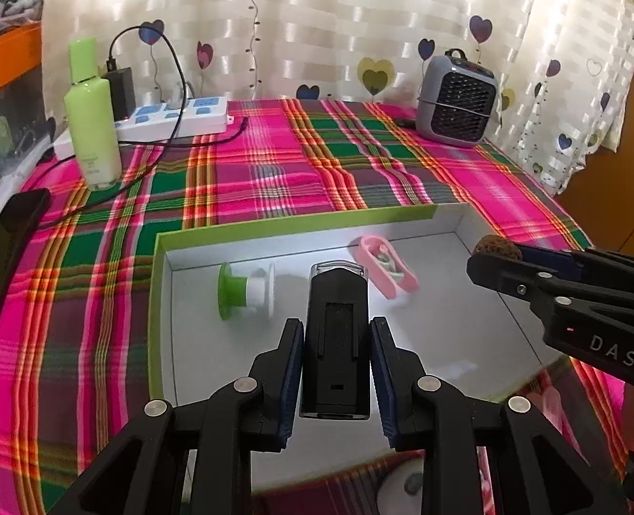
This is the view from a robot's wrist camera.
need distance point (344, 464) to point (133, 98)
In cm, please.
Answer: 44.5 cm
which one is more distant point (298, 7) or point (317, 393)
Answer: point (298, 7)
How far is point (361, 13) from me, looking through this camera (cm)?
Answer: 38.0 cm
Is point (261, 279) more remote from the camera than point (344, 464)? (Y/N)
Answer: Y
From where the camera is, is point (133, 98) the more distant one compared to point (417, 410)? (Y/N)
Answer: Y
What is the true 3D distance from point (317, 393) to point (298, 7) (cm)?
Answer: 49.3 cm
